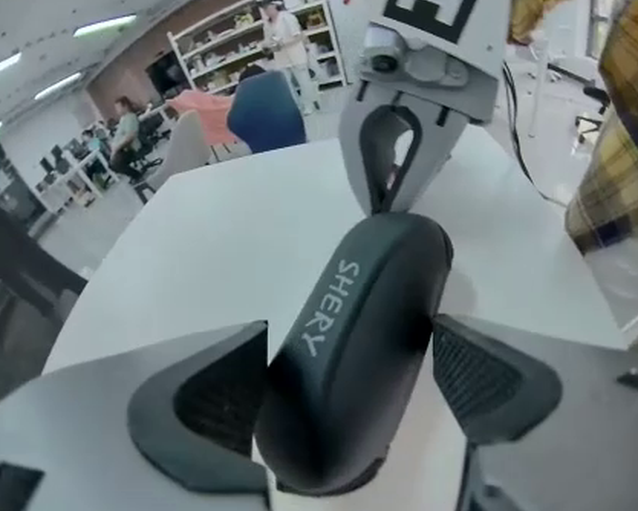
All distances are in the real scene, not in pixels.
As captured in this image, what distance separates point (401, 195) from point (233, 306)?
0.572 feet

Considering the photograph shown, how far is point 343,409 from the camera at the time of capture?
0.089m

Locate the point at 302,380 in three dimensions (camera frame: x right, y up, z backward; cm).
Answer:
(-0.8, -5.2, -9.5)

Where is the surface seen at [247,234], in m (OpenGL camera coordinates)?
(-0.084, 0.022, -0.270)

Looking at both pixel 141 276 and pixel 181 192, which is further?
pixel 181 192

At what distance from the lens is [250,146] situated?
4.040 ft

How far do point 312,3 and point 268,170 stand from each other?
4.045m

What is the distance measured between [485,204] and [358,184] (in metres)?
0.153

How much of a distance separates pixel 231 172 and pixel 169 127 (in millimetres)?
5963

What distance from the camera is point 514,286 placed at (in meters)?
0.150

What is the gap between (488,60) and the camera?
68 mm

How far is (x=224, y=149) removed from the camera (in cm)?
256.5

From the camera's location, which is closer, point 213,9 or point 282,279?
point 282,279

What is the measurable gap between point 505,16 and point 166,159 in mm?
1217

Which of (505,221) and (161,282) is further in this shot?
(161,282)

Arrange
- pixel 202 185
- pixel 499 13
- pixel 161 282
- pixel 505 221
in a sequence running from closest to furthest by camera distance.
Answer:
1. pixel 499 13
2. pixel 505 221
3. pixel 161 282
4. pixel 202 185

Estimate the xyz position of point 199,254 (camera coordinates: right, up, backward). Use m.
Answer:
(-0.143, -0.003, -0.270)

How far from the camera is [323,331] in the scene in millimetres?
103

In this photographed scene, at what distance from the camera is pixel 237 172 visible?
371 mm

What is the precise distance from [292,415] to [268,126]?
1248mm

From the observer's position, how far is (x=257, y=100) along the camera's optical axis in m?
0.988

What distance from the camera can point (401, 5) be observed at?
71mm

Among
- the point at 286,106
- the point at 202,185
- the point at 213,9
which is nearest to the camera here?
the point at 202,185
